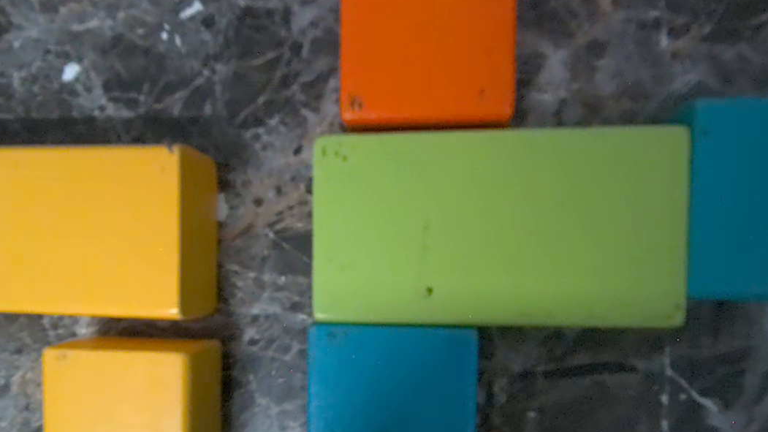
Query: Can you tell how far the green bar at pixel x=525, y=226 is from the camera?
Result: 0.080 m
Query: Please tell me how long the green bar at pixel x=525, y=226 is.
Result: 0.060 m
